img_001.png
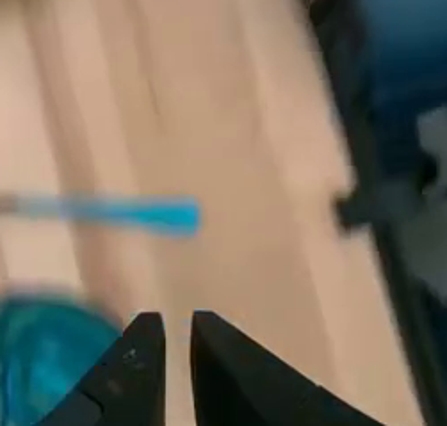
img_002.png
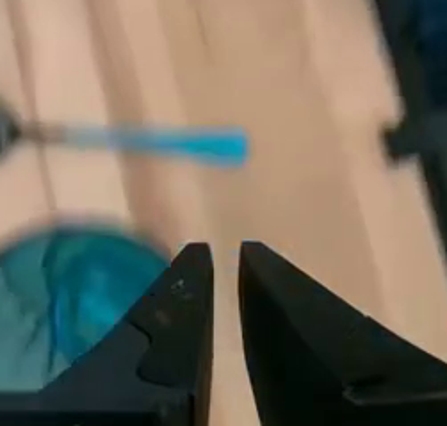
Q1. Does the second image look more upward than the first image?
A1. no

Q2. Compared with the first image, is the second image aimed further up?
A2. no

